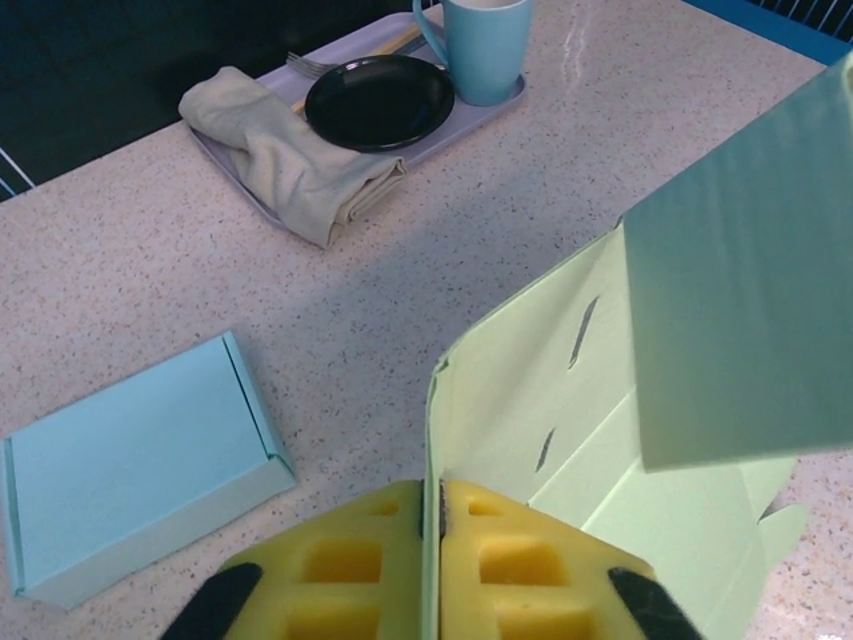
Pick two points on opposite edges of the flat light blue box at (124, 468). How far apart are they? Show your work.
Actual size ≈ 11.3 cm
Opposite edges: (90, 395), (165, 555)
Size in the image = √((165 − 90)² + (555 − 395)²) = 177 px
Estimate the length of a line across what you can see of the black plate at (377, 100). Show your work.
Actual size ≈ 15.0 cm
Opposite edges: (305, 118), (453, 88)
Size in the image = √((453 − 305)² + (118 − 88)²) = 151 px
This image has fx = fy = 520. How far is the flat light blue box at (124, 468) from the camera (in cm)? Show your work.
Depth = focal length × actual size ÷ size in the image = 520 × 11.3 ÷ 177 = 33.2 cm
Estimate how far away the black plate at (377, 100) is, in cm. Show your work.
Depth = focal length × actual size ÷ size in the image = 520 × 15.0 ÷ 151 = 51.7 cm
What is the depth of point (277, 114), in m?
0.497
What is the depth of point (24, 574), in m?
0.278
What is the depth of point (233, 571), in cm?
6.1
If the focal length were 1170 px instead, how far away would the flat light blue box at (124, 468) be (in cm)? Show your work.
Depth = focal length × actual size ÷ size in the image = 1170 × 11.3 ÷ 177 = 74.7 cm
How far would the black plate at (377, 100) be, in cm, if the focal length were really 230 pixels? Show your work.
Depth = focal length × actual size ÷ size in the image = 230 × 15.0 ÷ 151 = 22.8 cm
